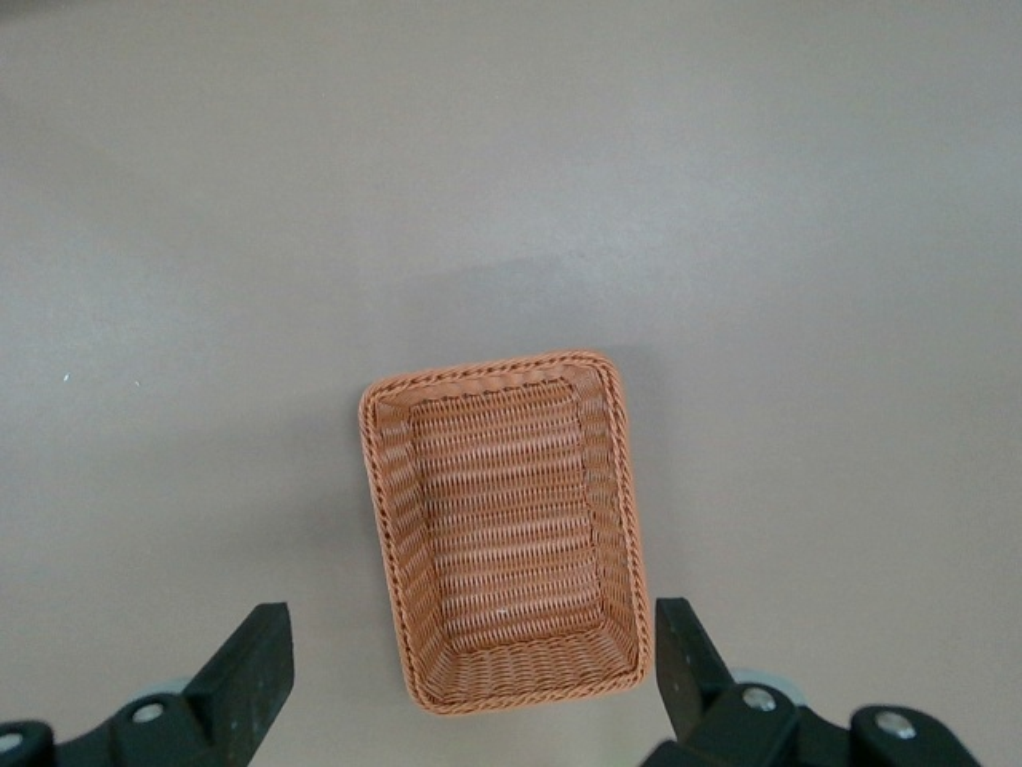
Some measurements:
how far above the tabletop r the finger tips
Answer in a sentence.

The tips are 458 millimeters up.

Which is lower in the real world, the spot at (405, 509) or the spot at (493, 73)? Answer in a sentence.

The spot at (493, 73) is lower.

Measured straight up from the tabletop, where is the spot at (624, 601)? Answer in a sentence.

Its height is 44 millimeters.

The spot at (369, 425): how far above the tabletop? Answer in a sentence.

Its height is 60 millimeters.

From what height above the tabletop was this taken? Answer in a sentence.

The camera is at 615 millimeters.

